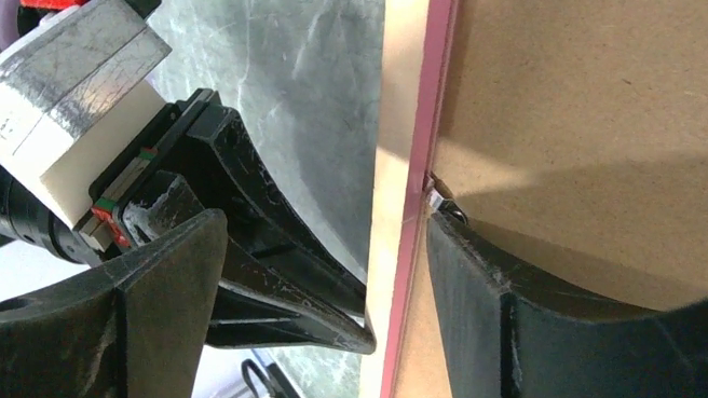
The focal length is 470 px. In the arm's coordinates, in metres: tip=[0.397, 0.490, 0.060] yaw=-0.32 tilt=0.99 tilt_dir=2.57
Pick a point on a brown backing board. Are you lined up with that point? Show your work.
Brown backing board: pixel (614, 166)
Spot straight below the gripper: (389, 189)
Offset right in the image ~ 0.059 m
Offset up in the image ~ 0.045 m
Image right, in the arm's axes = (cos(yaw), sin(yaw)) = (cos(-0.32), sin(-0.32)) = (0.949, -0.315)
Image up, in the arm's axes = (-sin(yaw), cos(yaw)) = (0.315, 0.949)
Move = offset right * image right + offset up * image up = 0.059 * (0.949, -0.315) + 0.045 * (0.315, 0.949) = (0.070, 0.024) m
New position = tip + move = (0.397, 0.490) + (0.070, 0.024) = (0.467, 0.514) m
Distance to move = sqrt(0.070**2 + 0.024**2) = 0.074 m
Lined up (within 0.02 m)? 0.074 >= 0.02, so no
